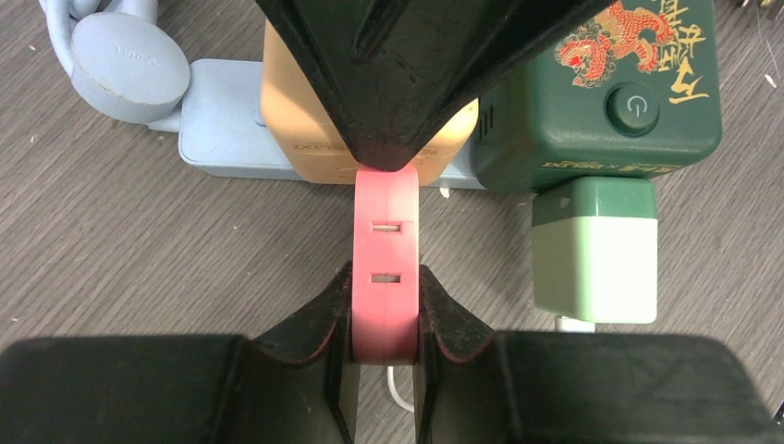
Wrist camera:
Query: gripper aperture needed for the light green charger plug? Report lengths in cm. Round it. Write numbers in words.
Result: four centimetres
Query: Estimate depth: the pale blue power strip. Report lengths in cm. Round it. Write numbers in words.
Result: fifteen centimetres
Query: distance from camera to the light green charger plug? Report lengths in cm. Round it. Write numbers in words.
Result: twelve centimetres
